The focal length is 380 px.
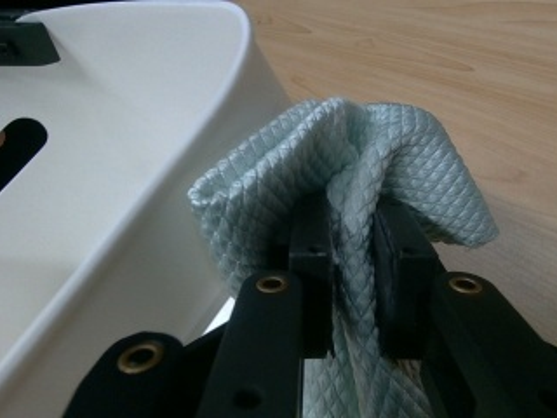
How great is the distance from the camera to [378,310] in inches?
3.29

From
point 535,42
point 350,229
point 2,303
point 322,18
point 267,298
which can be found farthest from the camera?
point 322,18

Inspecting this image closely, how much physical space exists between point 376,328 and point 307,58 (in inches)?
12.12

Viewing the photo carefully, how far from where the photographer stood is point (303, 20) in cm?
38.6

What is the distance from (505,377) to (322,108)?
0.073 metres

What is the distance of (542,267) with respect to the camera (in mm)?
161

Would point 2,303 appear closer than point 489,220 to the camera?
No

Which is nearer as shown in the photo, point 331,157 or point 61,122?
point 331,157

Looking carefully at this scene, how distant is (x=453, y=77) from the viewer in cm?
24.6

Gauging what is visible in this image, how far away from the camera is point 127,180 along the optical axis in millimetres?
318

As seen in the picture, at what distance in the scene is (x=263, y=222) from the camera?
0.308 feet

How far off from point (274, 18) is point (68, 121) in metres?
0.249

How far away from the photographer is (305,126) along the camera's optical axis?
0.314 feet

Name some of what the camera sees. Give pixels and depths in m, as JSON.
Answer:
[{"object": "tub wall", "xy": [115, 131], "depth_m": 0.293}]

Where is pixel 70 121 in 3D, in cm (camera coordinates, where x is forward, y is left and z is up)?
(28.5, 15.0, 6.4)

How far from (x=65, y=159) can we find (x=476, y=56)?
1.007ft

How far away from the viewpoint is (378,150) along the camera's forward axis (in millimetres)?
98

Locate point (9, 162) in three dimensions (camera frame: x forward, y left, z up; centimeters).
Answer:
(28.3, 19.0, 3.3)
